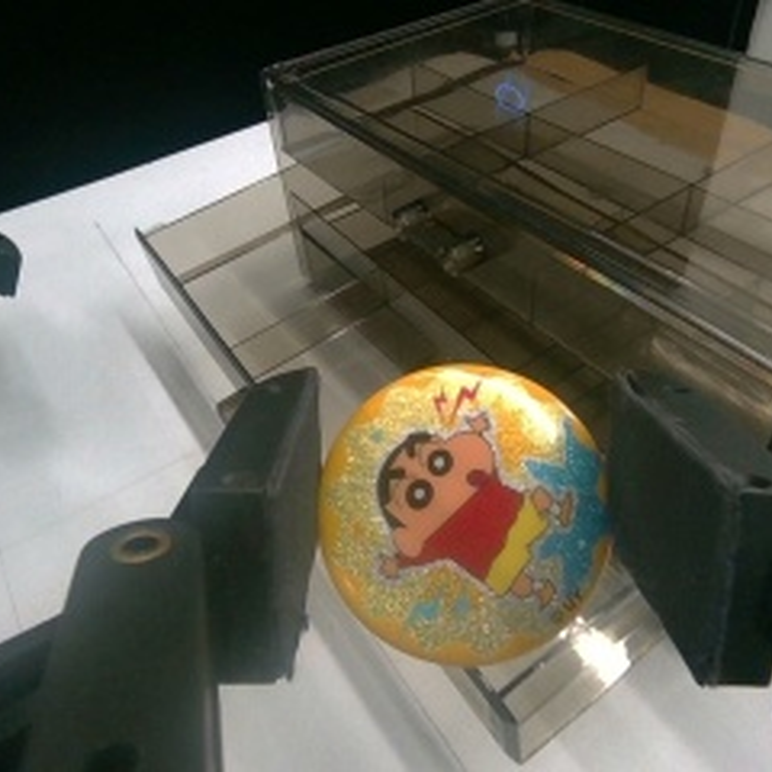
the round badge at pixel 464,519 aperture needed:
0.036m.
